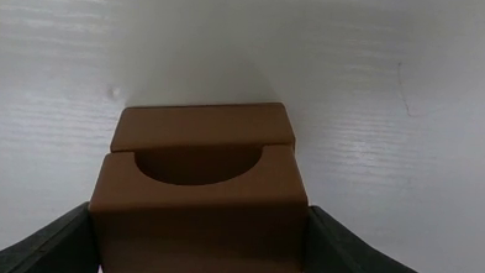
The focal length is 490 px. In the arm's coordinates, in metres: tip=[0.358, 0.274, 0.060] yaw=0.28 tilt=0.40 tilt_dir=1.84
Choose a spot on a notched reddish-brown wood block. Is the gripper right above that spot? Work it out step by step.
Notched reddish-brown wood block: pixel (199, 199)
Where the gripper would land: (200, 215)
Offset right in the picture ≈ 0.001 m
Offset up in the picture ≈ 0.013 m
Picture right, in the arm's axes = (cos(yaw), sin(yaw)) = (cos(0.28), sin(0.28)) = (0.961, 0.276)
Picture up, in the arm's axes = (-sin(yaw), cos(yaw)) = (-0.276, 0.961)
Move = offset right × picture right + offset up × picture up = 0.001 × (0.961, 0.276) + 0.013 × (-0.276, 0.961) = (-0.003, 0.013) m
Target = tip + move = (0.358, 0.274) + (-0.003, 0.013) = (0.355, 0.287) m
Length of the move = √((-0.003)² + 0.013²) = 0.013 m
Lined up (within 0.02 m)? 0.013 < 0.02, so yes
